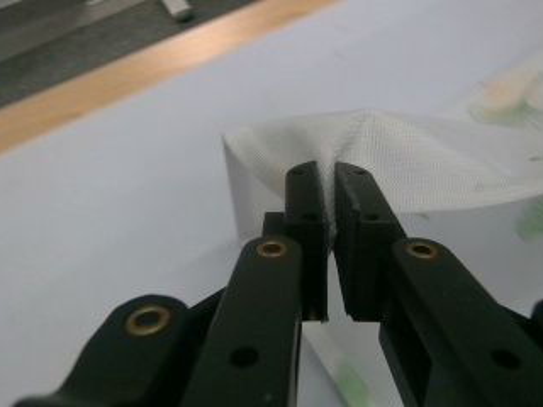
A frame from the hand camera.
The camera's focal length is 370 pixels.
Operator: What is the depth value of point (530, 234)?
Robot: 19.2 cm
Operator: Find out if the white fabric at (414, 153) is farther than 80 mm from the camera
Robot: Yes
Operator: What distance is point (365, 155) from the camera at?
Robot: 15.9 cm
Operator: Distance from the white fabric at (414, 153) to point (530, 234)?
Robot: 9.4 cm
